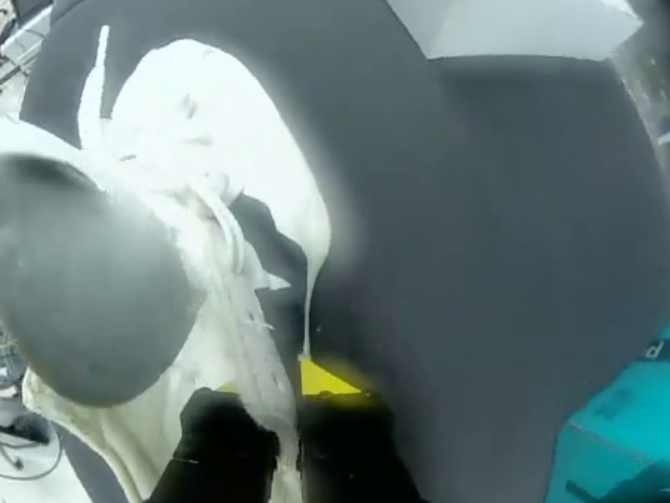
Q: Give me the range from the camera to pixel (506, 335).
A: Pixel (506, 335) sits about 0.18 meters away.
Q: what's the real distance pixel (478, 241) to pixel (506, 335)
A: I'd say 0.07 meters.
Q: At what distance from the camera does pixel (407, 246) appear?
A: It's 0.18 meters away.
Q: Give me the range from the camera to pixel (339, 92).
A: Depth: 0.19 meters.
